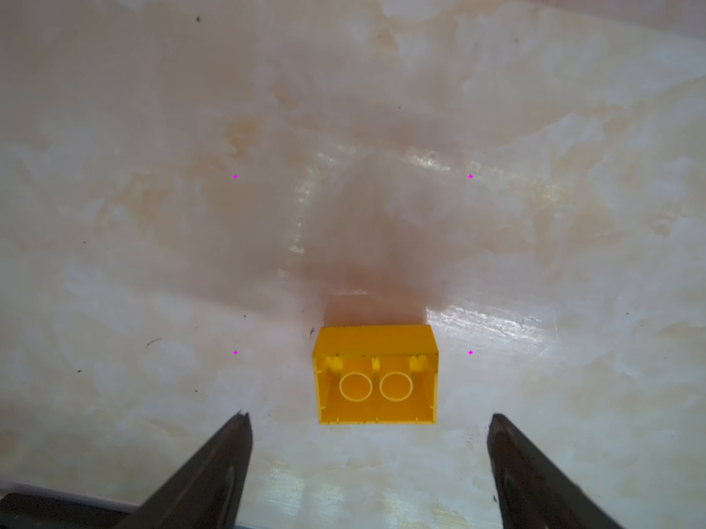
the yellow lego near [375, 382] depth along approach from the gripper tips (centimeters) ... 2
